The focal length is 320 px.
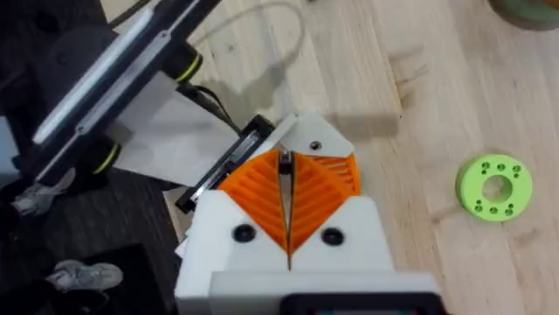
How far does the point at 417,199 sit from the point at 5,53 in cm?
166.1

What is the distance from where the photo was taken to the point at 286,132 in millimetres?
259

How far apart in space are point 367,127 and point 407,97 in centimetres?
6.6

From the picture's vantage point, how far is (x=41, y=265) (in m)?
1.437

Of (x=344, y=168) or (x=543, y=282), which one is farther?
(x=543, y=282)

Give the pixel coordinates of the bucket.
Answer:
(532,11)

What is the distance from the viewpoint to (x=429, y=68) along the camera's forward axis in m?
0.424

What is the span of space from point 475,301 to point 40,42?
5.451 feet

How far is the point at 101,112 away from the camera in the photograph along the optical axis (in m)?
0.143

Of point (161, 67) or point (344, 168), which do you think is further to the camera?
point (344, 168)

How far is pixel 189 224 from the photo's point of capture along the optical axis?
46.6cm

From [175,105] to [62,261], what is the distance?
5.321 feet

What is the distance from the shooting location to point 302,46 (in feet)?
1.421

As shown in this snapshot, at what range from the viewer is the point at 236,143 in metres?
0.252

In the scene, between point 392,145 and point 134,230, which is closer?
point 392,145

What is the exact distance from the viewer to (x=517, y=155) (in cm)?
42.6

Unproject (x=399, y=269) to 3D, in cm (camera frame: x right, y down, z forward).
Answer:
(16.3, 16.4, 44.8)

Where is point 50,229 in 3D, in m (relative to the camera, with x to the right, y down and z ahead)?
(-1.045, 0.344, 1.429)
